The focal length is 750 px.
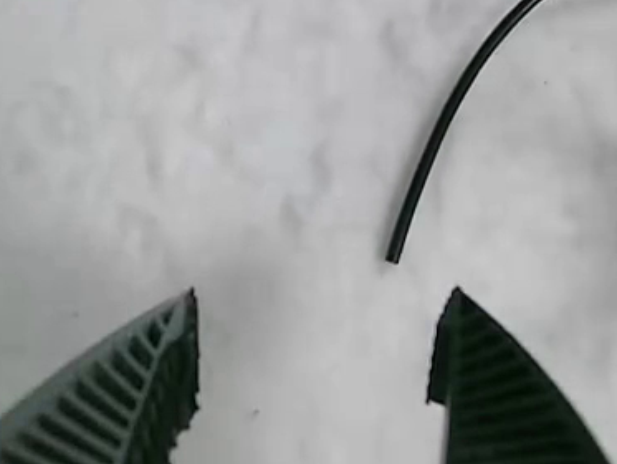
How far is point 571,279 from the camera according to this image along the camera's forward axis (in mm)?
168

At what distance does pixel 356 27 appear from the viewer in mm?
183

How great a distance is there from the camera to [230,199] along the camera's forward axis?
0.175 metres

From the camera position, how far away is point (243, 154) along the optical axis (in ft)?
0.581

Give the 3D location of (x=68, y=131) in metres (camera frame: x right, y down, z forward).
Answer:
(-0.059, -0.025, 0.181)

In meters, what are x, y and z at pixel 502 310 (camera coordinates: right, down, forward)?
(0.040, 0.016, 0.166)

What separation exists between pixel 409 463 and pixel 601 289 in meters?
0.054

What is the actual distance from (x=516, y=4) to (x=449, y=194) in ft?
0.157

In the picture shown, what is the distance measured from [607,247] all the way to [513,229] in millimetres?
19

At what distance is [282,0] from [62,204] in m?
0.074

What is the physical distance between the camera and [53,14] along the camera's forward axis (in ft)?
0.617

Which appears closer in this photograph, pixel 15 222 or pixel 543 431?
pixel 543 431

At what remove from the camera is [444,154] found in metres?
0.175

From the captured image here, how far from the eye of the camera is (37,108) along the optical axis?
0.599ft

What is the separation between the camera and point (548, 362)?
164 mm

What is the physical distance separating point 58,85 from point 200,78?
3.7 centimetres

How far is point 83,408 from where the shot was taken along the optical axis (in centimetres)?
9.6

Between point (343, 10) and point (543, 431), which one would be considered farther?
point (343, 10)

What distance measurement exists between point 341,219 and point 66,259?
0.213 feet

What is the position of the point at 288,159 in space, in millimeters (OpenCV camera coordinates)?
(-5, -17, 176)

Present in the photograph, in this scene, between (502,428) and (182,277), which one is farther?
(182,277)
